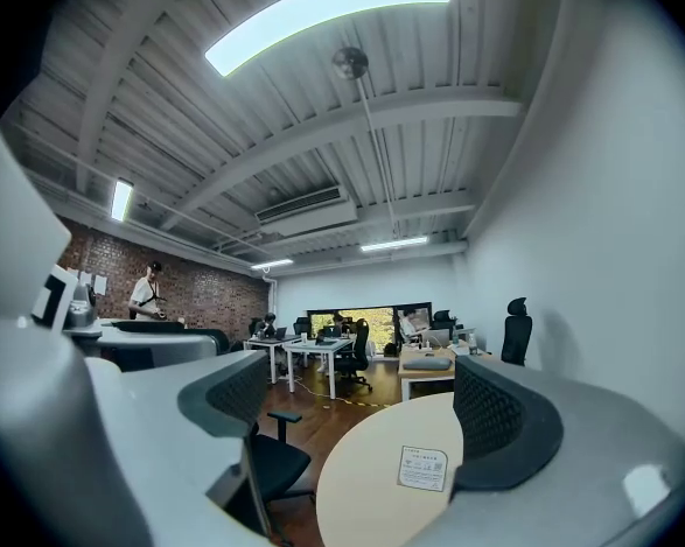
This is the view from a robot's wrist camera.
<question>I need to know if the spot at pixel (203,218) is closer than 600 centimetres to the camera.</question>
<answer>yes</answer>
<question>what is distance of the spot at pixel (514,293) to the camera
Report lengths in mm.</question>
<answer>Somewhere near 1610 millimetres.</answer>
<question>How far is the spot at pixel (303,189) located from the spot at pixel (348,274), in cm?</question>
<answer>approx 271.7 centimetres</answer>
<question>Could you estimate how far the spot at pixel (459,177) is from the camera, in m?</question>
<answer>That's 1.996 metres.</answer>
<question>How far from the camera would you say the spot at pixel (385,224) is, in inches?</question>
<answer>Depth: 134.1 inches.</answer>
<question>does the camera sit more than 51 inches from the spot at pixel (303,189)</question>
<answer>yes</answer>
